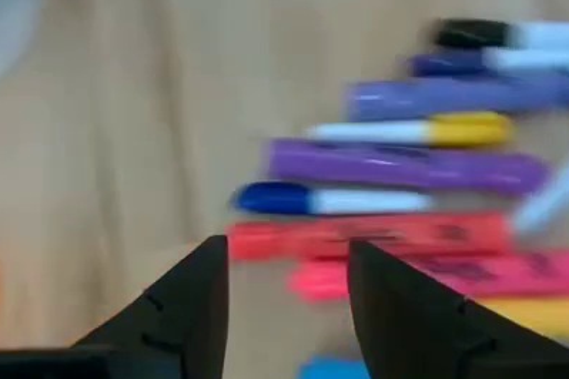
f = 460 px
The purple marker at 505,173: how long?
a) 4.4 in b) 7.4 in
a) 4.4 in
